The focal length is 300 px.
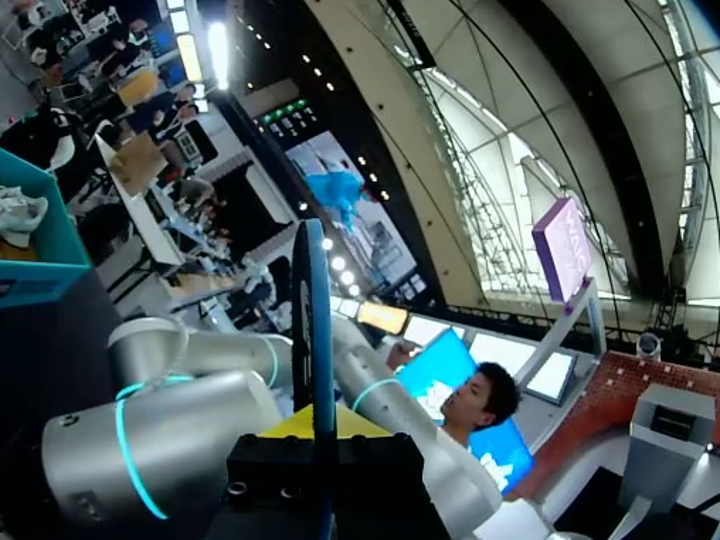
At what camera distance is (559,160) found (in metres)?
4.04

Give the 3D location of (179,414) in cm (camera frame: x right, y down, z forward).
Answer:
(-11.5, 9.2, 15.1)

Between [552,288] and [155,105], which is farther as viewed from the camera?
[155,105]

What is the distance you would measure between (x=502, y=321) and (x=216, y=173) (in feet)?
20.82

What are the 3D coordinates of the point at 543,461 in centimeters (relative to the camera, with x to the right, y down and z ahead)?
(144.6, 139.1, 161.2)

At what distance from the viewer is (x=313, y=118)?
6.55 metres

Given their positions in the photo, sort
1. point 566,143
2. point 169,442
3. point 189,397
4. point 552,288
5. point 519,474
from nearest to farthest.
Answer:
point 169,442, point 189,397, point 519,474, point 552,288, point 566,143

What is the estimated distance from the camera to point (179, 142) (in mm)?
4104

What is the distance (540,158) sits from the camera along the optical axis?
437.5cm

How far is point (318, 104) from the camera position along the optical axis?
6549mm

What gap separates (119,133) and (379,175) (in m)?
5.72

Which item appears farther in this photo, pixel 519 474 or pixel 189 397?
pixel 519 474

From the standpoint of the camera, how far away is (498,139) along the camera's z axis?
5.00m

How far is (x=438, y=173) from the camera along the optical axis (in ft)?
21.09

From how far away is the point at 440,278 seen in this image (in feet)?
22.13

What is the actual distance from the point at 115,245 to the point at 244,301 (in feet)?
8.41

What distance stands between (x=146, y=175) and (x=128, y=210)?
304 mm

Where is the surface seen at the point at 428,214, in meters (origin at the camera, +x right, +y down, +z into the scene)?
(1.554, -1.247, 6.569)

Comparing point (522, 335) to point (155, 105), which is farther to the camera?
point (522, 335)

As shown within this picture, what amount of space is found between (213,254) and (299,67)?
17.327ft

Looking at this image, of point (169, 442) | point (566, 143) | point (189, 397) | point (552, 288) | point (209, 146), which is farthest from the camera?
point (209, 146)

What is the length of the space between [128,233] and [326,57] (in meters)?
5.91

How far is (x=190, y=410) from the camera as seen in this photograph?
0.513 feet
